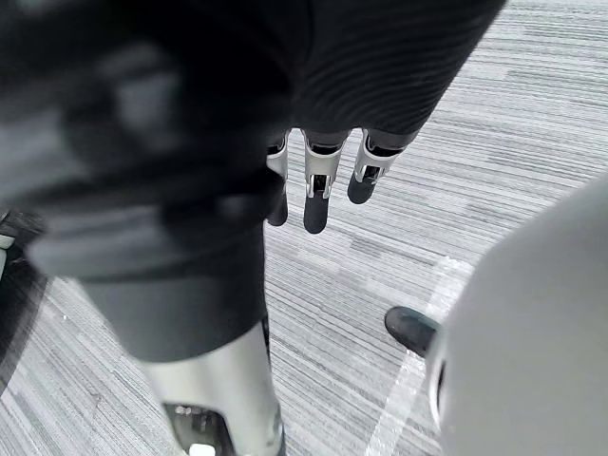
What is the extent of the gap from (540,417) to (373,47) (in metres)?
0.153

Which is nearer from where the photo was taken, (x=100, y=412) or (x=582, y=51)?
(x=582, y=51)

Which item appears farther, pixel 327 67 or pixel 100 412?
pixel 100 412

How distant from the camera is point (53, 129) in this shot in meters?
0.037

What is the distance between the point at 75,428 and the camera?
713 millimetres

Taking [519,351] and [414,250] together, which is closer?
[519,351]

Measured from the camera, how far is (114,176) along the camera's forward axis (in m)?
0.040

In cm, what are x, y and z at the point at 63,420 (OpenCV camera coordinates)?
(-60.8, 46.9, 73.5)

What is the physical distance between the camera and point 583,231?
0.457ft

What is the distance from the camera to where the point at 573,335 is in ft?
0.381

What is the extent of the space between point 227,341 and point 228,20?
0.186ft

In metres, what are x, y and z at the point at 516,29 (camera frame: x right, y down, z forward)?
(0.438, -0.419, 0.560)

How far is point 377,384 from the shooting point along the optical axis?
48.8cm

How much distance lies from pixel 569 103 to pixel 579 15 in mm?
200

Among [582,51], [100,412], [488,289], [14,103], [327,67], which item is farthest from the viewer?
[100,412]

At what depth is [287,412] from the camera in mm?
529

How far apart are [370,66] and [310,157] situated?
6.6 cm

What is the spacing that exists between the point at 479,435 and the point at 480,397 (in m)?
0.018

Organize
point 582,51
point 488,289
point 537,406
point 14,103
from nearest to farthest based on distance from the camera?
point 14,103 → point 537,406 → point 488,289 → point 582,51

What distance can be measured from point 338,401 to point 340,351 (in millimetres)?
81

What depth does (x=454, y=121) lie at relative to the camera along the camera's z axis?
22.06 inches

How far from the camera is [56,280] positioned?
890 mm

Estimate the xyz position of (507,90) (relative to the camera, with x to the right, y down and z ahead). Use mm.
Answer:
(398, -282, 536)
